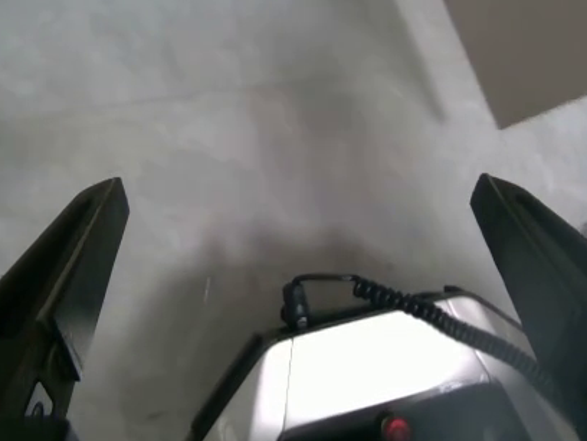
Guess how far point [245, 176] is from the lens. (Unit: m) Around 0.719 m
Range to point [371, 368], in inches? Around 19.1 in
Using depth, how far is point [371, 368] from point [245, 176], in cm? Around 35.6 cm
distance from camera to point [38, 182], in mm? Around 655 mm
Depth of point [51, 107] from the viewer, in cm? Around 66.9 cm
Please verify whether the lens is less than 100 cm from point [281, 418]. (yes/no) Yes
